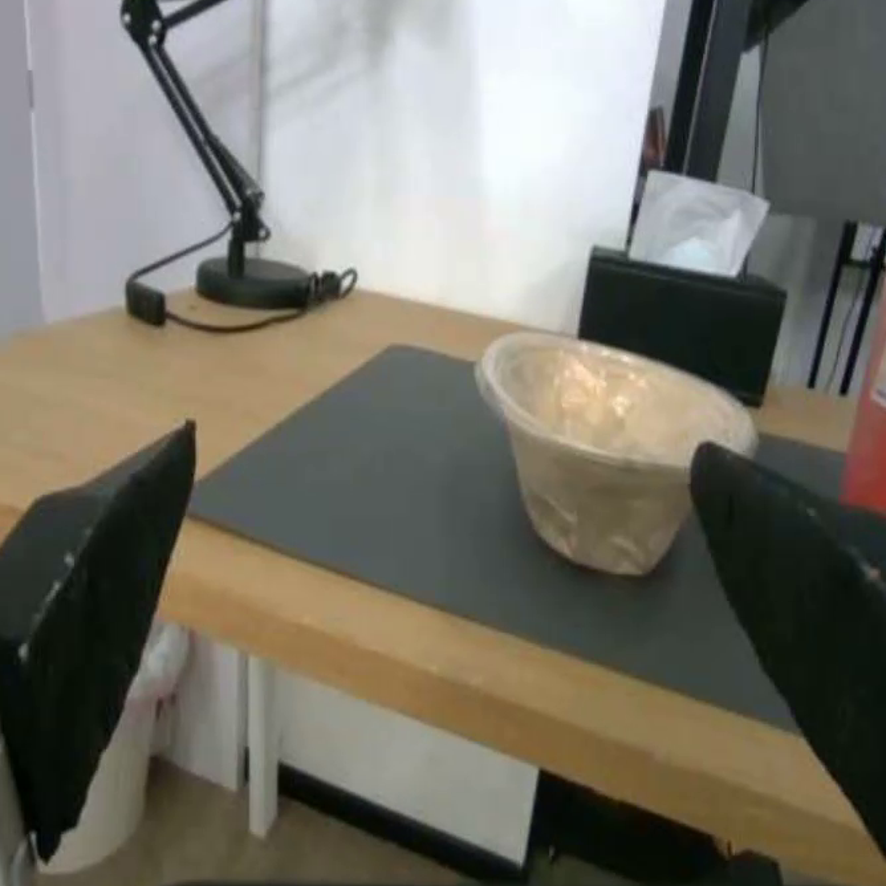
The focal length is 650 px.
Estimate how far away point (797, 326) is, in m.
2.704
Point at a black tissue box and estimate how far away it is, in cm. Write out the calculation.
Location: (708, 325)
Edge pixels: (582, 303), (775, 346)
Apparent span = sqrt((775 - 582)^2 + (346 - 303)^2) = 198 px
Actual span: about 19.6 cm
Distance = focal length * actual span / apparent span = 650 * 19.6 / 198 = 64.3 cm
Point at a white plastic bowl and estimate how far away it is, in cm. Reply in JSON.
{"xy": [606, 425], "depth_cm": 43.0}
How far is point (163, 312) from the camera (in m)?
0.651
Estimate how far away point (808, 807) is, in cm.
23.5
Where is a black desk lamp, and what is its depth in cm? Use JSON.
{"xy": [235, 279], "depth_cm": 76.7}
